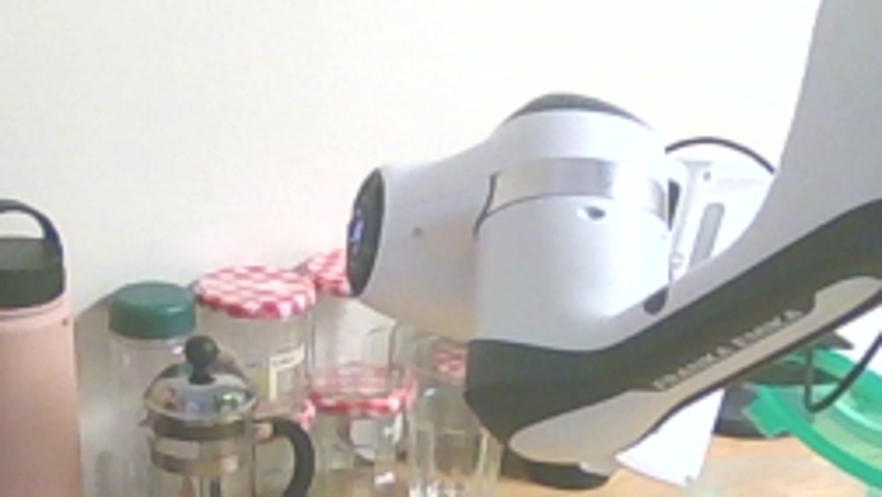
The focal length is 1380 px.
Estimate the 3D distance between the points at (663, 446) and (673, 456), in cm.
1.1
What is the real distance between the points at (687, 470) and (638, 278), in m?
0.231
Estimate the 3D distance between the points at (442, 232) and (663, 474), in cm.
23.5
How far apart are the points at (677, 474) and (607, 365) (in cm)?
25.5
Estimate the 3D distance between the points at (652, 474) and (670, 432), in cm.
2.8
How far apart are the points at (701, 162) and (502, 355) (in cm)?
22.9
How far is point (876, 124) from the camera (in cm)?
50.2
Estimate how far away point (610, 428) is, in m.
0.645
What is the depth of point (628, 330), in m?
0.606
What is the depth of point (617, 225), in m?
0.654
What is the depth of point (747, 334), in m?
0.569
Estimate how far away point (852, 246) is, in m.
0.520
